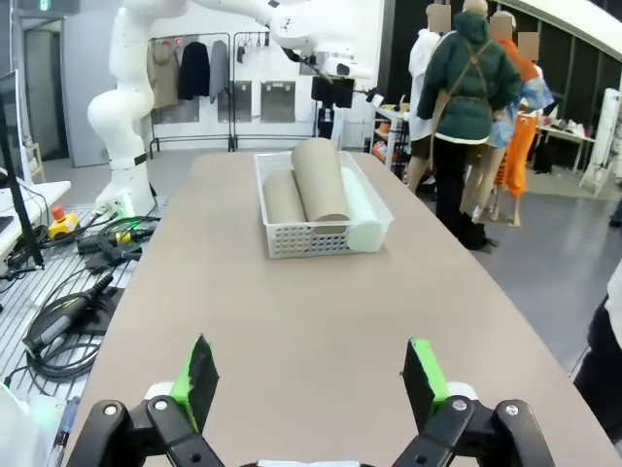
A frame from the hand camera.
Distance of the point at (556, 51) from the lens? around 3.7 m
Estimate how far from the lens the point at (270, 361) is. around 0.4 m
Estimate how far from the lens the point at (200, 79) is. around 3.5 m
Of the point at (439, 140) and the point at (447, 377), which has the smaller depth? the point at (447, 377)
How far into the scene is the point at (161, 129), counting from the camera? around 3.8 m
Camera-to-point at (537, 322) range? around 1.7 m
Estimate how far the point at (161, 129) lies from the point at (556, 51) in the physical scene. around 5.6 m
